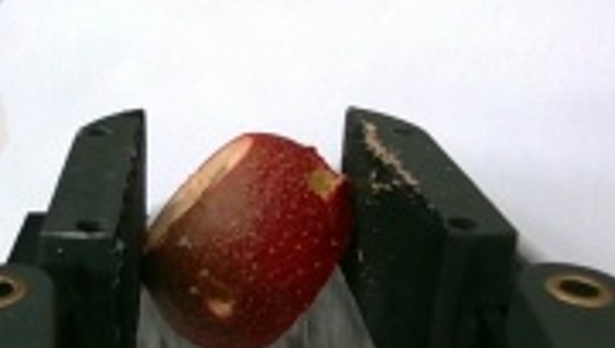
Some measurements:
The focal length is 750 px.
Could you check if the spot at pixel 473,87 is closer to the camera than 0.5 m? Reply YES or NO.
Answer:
YES
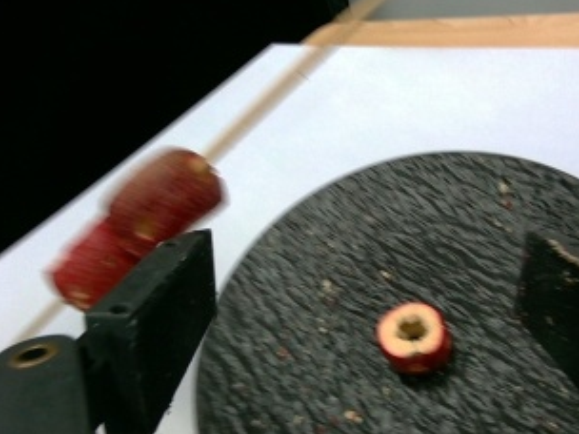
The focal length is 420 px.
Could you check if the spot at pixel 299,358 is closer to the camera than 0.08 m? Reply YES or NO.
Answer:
NO
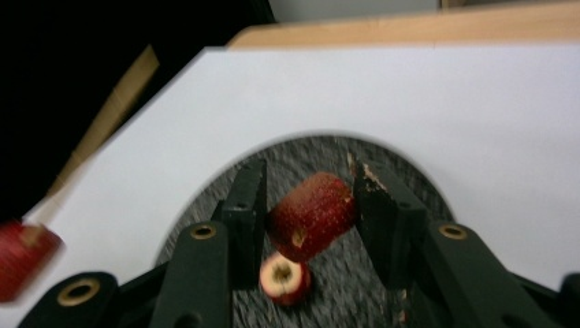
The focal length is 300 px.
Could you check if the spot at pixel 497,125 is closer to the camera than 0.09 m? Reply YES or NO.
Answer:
NO
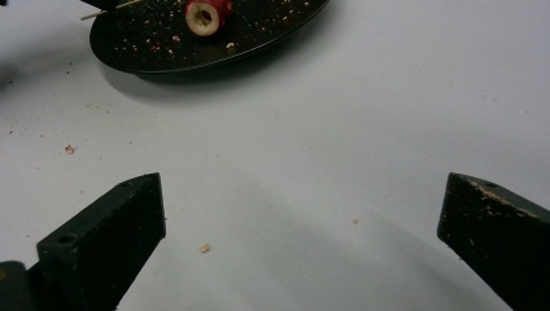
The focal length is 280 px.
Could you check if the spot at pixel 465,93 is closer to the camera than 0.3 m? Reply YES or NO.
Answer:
YES
